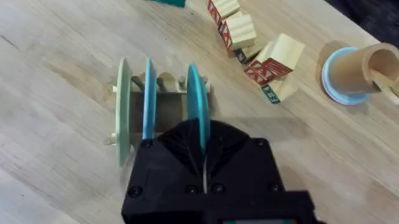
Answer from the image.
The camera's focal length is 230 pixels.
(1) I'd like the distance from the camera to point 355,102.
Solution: ~12.6 inches
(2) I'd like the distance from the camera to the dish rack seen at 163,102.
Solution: ~12.2 inches
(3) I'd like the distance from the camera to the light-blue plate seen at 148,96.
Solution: ~7.9 inches
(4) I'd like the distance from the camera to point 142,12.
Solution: ~12.5 inches
